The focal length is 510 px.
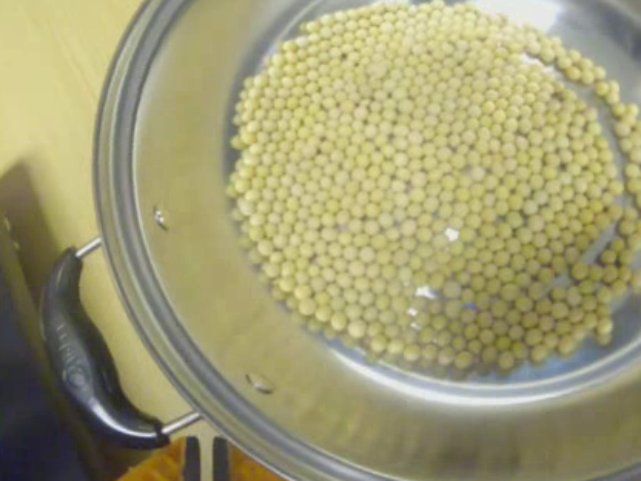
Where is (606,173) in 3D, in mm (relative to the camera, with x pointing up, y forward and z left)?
(31, 186, -126)

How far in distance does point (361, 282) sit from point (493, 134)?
0.092 meters

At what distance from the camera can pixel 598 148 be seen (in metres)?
0.189

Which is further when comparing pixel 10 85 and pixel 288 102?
pixel 10 85

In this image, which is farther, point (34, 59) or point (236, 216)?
point (34, 59)

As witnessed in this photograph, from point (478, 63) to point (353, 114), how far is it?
6.6 centimetres

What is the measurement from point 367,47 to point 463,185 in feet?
0.287

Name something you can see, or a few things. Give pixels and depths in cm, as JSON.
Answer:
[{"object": "yellow table", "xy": [46, 13], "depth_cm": 31.5}]

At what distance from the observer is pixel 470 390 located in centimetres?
17.8

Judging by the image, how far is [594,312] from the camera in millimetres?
175

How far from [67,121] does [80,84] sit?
0.032 meters

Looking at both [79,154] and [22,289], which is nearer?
[22,289]

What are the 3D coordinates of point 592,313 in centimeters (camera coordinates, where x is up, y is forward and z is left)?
(-3.2, 17.5, -11.1)

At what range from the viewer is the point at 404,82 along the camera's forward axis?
0.214 m

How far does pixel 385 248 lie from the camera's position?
0.658ft

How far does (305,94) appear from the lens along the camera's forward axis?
222 mm

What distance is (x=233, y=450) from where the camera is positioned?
5.14 inches

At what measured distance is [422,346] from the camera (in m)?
0.187
